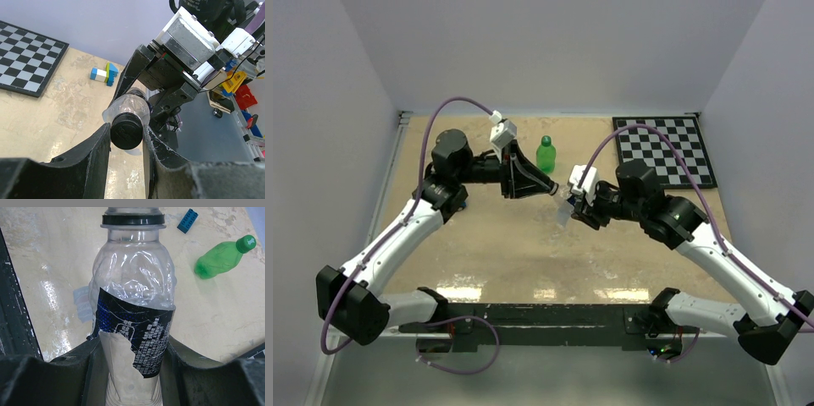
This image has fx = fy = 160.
The range from the camera to point (4, 270) is 0.362 metres.
Seen from the camera, point (99, 272) lies at a depth of 0.078 metres.
From the viewpoint of this photo, point (245, 333) is 0.461 metres away.
The estimated distance from point (4, 270) to point (245, 333) is 0.635 metres.
The depth of point (180, 233) is 0.466 metres.
From the viewpoint of this photo, point (76, 320) is 0.379 metres away.
In camera coordinates, point (33, 292) has a depth of 0.369 metres.
The range from the camera to point (186, 341) is 0.423 metres.
